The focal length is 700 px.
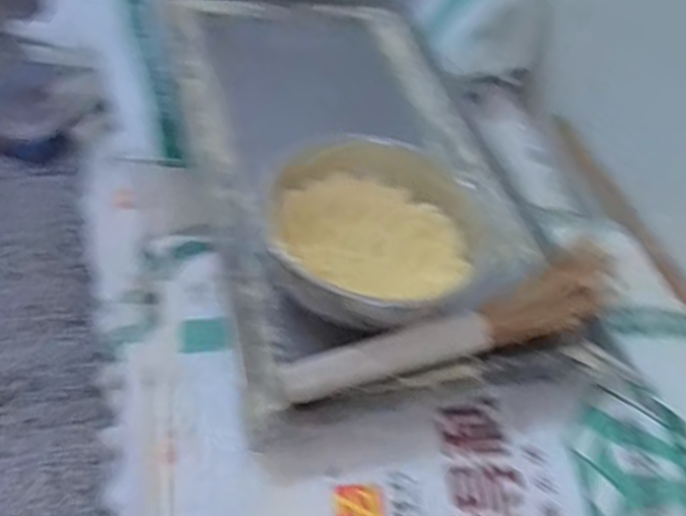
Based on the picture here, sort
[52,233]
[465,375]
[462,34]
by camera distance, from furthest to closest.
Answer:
[52,233], [462,34], [465,375]

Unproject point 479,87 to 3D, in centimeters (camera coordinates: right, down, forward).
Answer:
(22.0, -27.4, 112.6)

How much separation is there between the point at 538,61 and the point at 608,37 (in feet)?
0.624

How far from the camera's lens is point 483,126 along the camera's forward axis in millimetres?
1085

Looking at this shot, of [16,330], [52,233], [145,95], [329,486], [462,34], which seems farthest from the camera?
[52,233]

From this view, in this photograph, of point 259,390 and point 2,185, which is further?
point 2,185

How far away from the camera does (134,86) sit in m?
0.997

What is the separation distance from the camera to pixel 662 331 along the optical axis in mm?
811

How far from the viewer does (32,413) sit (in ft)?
5.306

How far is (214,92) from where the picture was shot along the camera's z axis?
3.229 ft

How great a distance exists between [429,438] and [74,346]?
1304 millimetres

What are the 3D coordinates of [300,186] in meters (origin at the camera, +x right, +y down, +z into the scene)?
(-0.050, -0.085, 0.833)

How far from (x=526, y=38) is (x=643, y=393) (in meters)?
0.649

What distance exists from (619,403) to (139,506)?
522 mm

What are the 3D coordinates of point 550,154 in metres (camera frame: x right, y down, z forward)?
(0.332, -0.165, 1.118)

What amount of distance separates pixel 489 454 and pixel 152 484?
36.7cm

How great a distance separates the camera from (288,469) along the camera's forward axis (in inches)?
24.57

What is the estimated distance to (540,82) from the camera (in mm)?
1166

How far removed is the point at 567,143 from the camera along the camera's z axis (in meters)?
1.148

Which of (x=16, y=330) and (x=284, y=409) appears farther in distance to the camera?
(x=16, y=330)

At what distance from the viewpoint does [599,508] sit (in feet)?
2.165

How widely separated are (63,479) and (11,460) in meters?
0.131

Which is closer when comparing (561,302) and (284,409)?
(284,409)
